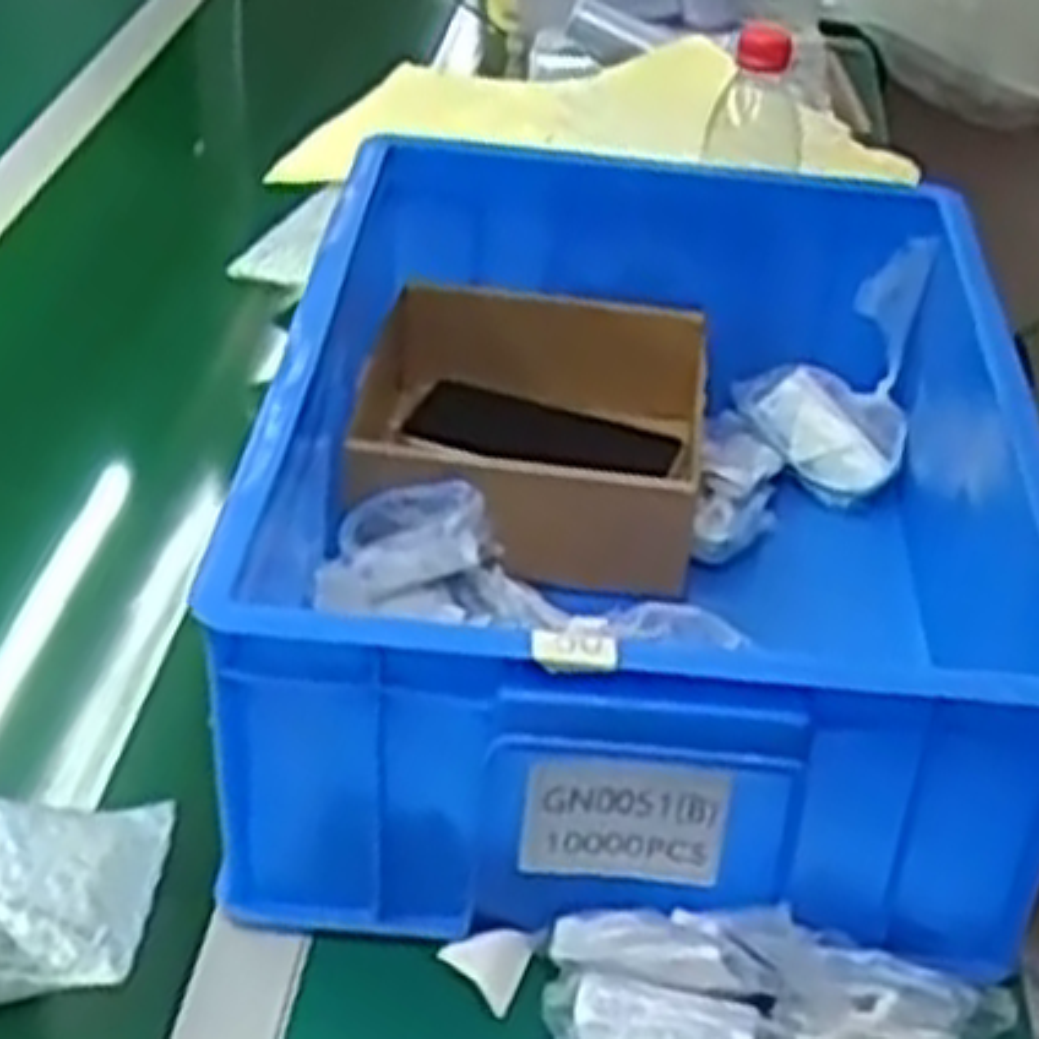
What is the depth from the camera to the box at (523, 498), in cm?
98.9
